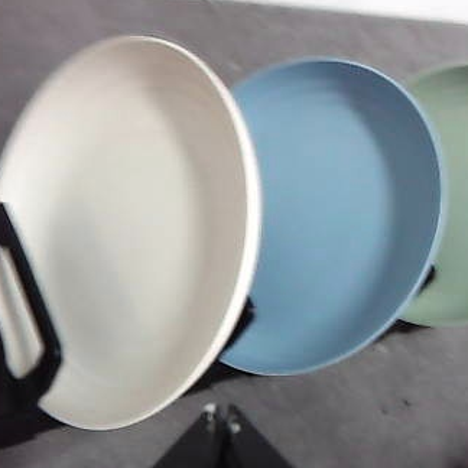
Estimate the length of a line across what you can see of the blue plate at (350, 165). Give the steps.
Physical size ≈ 18.6 cm
Opposite edges: (328, 365), (342, 60)
Size in pixels = sqrt((342 - 328)^2 + (365 - 60)^2) = 305 px
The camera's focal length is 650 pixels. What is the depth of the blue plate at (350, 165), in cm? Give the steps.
Depth = focal length * physical size / size in pixels = 650 * 18.6 / 305 = 39.6 cm
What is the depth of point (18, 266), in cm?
35.5
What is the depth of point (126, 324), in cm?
35.5
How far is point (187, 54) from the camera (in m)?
0.310
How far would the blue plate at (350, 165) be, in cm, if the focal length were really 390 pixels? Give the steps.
Depth = focal length * physical size / size in pixels = 390 * 18.6 / 305 = 23.8 cm
